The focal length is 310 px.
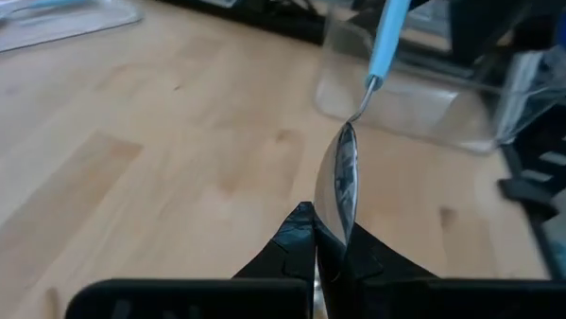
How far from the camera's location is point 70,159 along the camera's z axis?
9.98 inches

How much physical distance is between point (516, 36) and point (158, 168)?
0.288 meters

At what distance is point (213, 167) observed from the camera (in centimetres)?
27.6

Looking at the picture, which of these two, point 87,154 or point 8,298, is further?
point 87,154

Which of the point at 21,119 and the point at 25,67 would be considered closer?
the point at 21,119

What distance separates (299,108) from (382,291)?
0.322 meters

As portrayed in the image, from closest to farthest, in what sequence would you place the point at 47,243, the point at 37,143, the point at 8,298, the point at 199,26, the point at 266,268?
the point at 266,268, the point at 8,298, the point at 47,243, the point at 37,143, the point at 199,26

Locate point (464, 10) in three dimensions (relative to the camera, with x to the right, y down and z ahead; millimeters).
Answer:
(105, -86, 179)

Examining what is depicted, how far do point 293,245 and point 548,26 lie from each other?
8.81 inches

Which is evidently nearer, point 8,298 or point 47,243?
point 8,298

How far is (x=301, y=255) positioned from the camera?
0.067 m

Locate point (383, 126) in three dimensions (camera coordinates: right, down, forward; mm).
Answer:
(118, -39, 363)

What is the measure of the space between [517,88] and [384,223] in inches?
11.07

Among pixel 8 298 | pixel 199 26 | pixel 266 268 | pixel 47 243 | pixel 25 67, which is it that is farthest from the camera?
pixel 199 26

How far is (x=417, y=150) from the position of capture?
1.139 feet

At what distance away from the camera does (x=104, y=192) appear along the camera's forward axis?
23.9 centimetres

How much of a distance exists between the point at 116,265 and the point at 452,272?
254mm

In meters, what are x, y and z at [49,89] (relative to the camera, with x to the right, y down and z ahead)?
(-0.237, -0.071, 0.306)

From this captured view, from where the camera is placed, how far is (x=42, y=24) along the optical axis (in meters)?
0.372

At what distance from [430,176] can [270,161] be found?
170 mm

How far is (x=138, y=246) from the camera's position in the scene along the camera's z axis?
21.4cm

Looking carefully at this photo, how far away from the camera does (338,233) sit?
0.252ft

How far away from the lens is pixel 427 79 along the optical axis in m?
0.466
